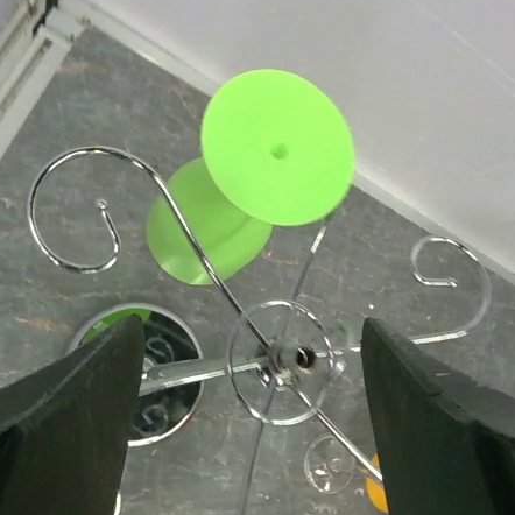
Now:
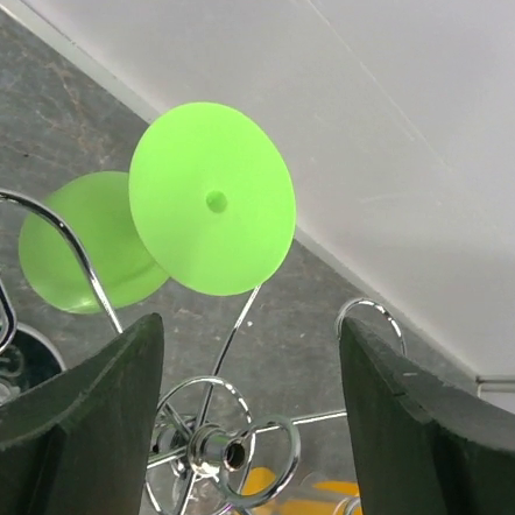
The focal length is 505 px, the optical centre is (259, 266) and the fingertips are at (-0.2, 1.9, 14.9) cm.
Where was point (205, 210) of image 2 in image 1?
[268, 157]
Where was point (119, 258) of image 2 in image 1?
[215, 219]
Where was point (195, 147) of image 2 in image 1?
[255, 108]
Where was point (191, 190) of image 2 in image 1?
[254, 142]
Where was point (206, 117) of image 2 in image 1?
[266, 81]
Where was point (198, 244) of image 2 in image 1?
[263, 184]
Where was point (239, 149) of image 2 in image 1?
[295, 106]
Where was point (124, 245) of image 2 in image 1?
[217, 208]
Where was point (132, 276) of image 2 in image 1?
[228, 236]
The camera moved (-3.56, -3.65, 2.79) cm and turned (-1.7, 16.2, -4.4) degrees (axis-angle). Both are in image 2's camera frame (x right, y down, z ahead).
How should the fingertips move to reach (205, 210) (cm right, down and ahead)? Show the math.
In image 1: (268, 157)
Lens distortion: small
Without the rotation = (268, 157) rotated by (1.7, -16.2, 4.4) degrees = (131, 133)
Shift in y = 133 - 210 = -77 px
Pixels from centre = 133 - 266 = -133 px
Depth = (focal length × move down - pixels from centre × move ahead) / shift = (505 × (-3.65) - (-133) × 2.79) / (-77) = (-1843.25 - (-371.07)) / (-77) = -1472.18 / (-77) = 19.1 cm
Right of the camera = (x - centre x) × depth / focal length = (205 - 259) × 19.1 / 505 = -2.0 cm
Down from the camera = (y - centre y) × depth / focal length = (210 - 266) × 19.1 / 505 = -2.1 cm
Offset = (right, down, depth) - fingertips = (-2.0, -2.1, 19.1) - (-0.2, 1.9, 14.9) = (-1.8, -4.0, 4.2) cm
Between the fingers? no
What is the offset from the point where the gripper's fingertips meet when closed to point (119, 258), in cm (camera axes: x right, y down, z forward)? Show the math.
In image 1: (215, 219)
Lens distortion: small
Without the rotation = (215, 219) rotated by (1.7, -16.2, 4.4) degrees = (68, 191)
Shift in y = 191 - 258 = -67 px
Pixels from centre = 191 - 266 = -75 px
Depth = (focal length × move down - pixels from centre × move ahead) / shift = (505 × (-3.65) - (-75) × 2.79) / (-67) = (-1843.25 - (-209.25)) / (-67) = -1634 / (-67) = 24.4 cm
Right of the camera = (x - centre x) × depth / focal length = (119 - 259) × 24.4 / 505 = -6.8 cm
Down from the camera = (y - centre y) × depth / focal length = (258 - 266) × 24.4 / 505 = -0.4 cm
Offset = (right, down, depth) - fingertips = (-6.8, -0.4, 24.4) - (-0.2, 1.9, 14.9) = (-6.6, -2.3, 9.5) cm
Between the fingers? no
